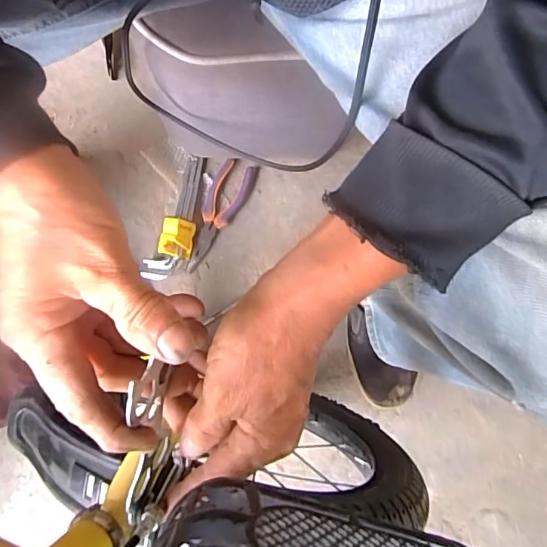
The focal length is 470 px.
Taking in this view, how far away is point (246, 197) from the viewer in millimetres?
708

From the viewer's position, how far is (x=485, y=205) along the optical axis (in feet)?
0.74

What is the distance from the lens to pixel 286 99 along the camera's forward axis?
46.5cm

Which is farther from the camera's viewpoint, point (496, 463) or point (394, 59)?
point (496, 463)

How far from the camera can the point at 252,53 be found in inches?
15.54

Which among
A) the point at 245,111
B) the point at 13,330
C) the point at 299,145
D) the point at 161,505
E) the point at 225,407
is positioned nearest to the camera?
the point at 13,330

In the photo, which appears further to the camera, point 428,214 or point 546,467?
point 546,467

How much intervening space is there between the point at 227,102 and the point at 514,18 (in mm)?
316

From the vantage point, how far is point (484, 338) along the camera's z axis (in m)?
0.29

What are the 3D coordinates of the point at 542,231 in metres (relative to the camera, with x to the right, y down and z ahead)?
(0.132, -0.023, 0.250)

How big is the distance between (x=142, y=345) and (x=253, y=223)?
0.52 metres

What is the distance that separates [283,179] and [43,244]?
0.56 metres

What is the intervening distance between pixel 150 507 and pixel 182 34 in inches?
14.35

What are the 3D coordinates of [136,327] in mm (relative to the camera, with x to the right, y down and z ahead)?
(-61, 23, 208)

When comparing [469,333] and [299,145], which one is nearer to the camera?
[469,333]

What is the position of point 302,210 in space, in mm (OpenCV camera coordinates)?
(42, -98, 719)

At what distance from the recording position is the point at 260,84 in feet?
1.42

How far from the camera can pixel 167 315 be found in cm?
21.2

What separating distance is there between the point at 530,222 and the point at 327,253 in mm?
103

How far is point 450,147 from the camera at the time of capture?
0.22 meters

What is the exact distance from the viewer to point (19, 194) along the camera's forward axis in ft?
0.61

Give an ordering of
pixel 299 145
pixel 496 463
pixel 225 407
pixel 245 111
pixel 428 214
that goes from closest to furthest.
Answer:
pixel 428 214 → pixel 225 407 → pixel 245 111 → pixel 299 145 → pixel 496 463

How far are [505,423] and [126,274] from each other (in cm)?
66.0
